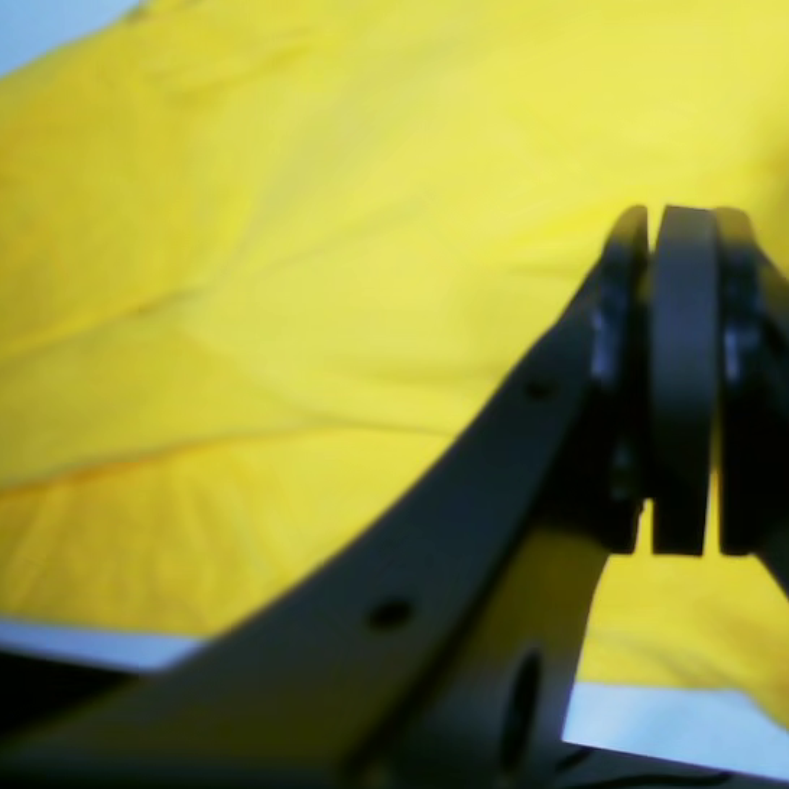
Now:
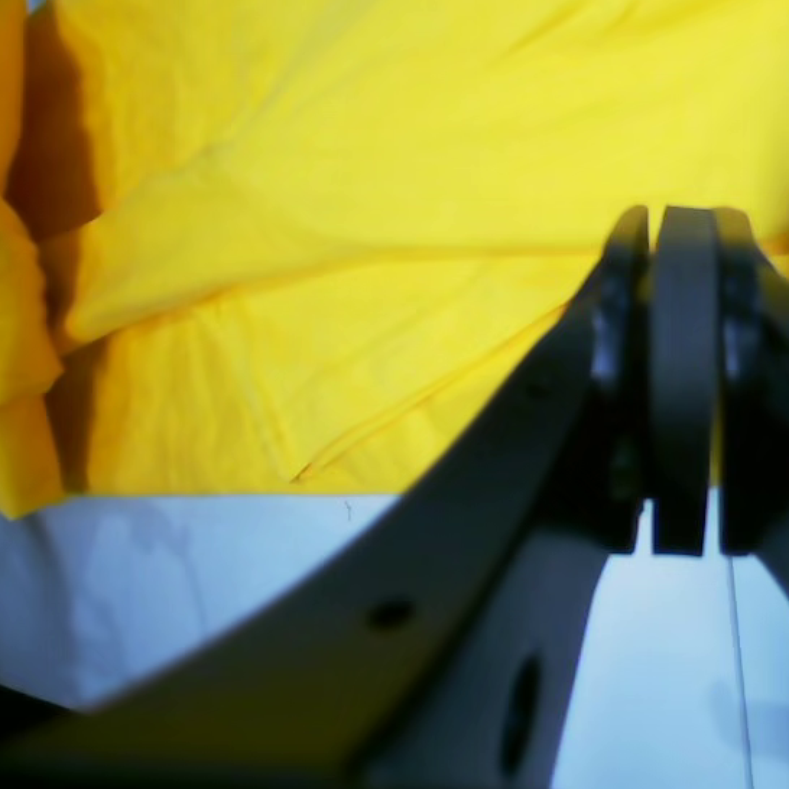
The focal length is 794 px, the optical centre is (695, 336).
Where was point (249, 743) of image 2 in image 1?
on the gripper
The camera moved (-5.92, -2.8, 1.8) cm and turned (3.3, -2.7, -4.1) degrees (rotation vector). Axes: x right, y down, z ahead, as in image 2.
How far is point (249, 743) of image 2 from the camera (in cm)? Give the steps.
Match in image 1: it moves with the camera, so can't triangulate
Depth by eye ≈ 4.7 cm
